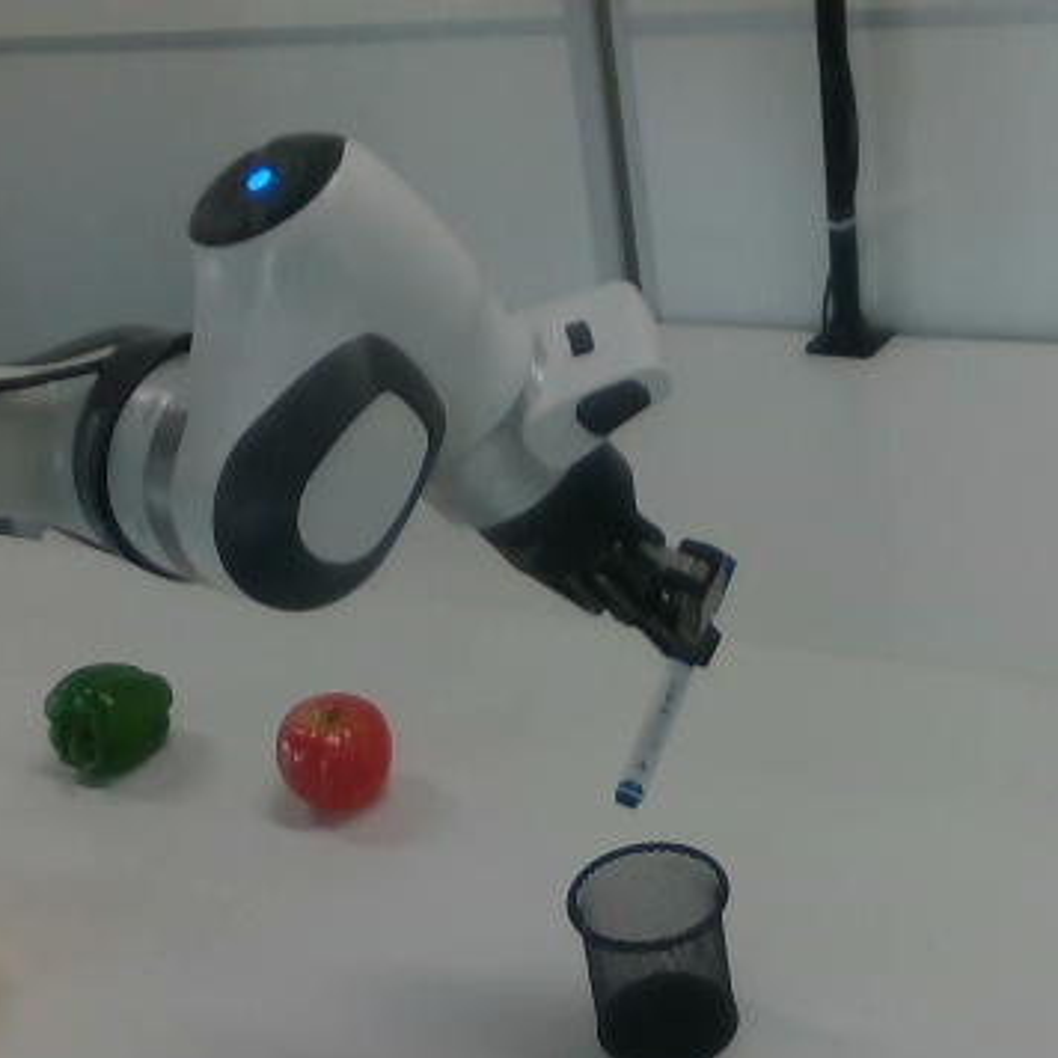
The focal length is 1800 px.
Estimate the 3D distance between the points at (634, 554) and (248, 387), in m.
0.228
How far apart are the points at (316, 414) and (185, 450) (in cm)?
5.3
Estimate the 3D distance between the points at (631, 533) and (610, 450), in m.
0.040
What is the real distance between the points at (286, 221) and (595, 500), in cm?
20.8
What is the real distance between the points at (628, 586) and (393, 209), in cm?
24.3
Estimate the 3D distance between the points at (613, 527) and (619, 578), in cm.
4.2
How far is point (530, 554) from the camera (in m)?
0.833
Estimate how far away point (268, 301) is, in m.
0.682
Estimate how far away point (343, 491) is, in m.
0.696
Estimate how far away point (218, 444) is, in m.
0.683
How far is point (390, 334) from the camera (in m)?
0.710
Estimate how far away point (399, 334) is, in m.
0.713
